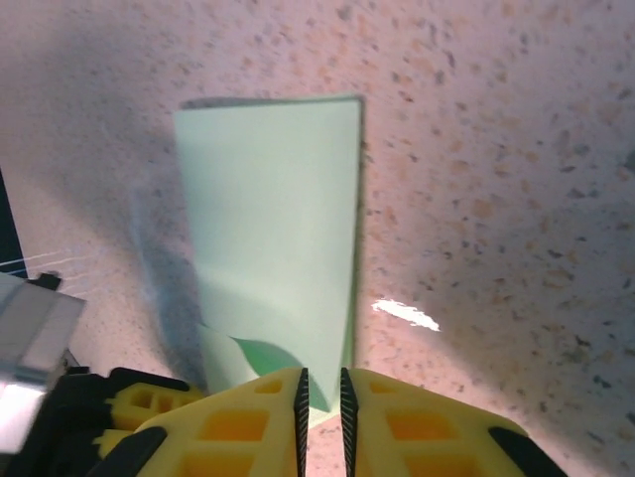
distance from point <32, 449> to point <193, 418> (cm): 13.3
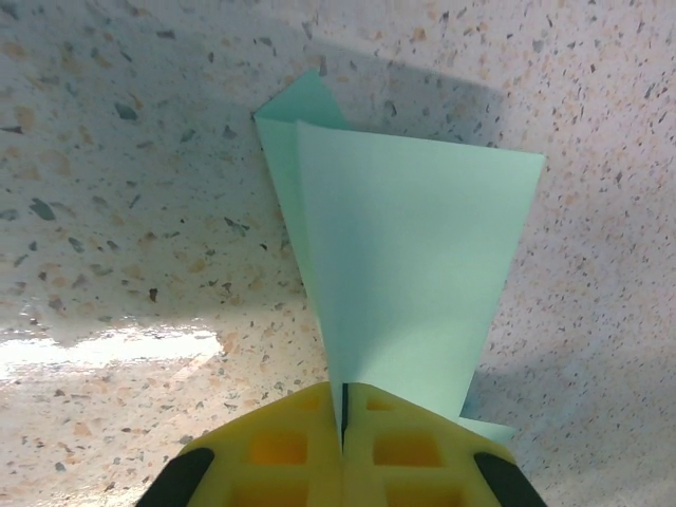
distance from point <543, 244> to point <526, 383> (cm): 7.0
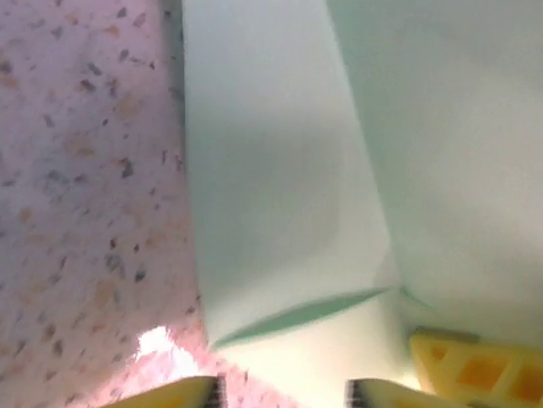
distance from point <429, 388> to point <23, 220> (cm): 9.8
